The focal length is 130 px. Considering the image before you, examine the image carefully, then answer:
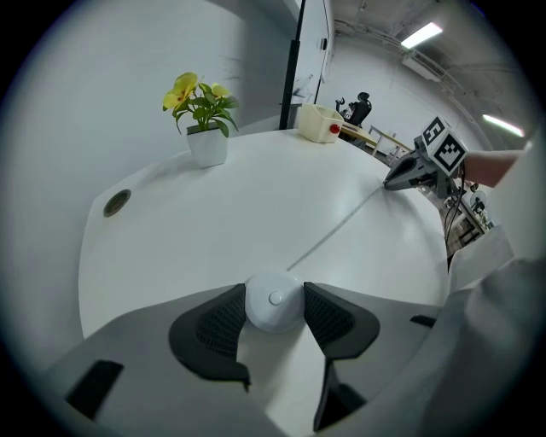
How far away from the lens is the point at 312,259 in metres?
0.132

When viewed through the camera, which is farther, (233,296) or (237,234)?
(237,234)

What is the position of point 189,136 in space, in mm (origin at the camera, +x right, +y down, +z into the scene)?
(-125, -125, 153)

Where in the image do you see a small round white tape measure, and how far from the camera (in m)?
(275, 301), 0.084 m

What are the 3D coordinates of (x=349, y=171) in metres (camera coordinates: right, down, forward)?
(0.183, -0.113, 0.270)

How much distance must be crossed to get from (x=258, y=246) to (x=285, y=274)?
0.047 metres

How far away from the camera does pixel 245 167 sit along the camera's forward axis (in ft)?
0.739

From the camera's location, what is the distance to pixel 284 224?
0.513 ft

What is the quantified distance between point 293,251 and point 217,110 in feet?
0.718

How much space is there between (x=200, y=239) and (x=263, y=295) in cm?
9.3

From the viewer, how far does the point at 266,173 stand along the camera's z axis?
0.220m

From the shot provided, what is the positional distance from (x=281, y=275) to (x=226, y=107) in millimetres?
232

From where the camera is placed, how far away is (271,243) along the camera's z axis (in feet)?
0.457

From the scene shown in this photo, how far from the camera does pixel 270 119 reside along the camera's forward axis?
3.256 feet

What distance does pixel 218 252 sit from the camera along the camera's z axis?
0.126 meters

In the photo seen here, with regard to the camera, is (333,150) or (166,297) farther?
(333,150)

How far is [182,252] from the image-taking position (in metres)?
0.120

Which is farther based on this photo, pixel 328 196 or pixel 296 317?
pixel 328 196
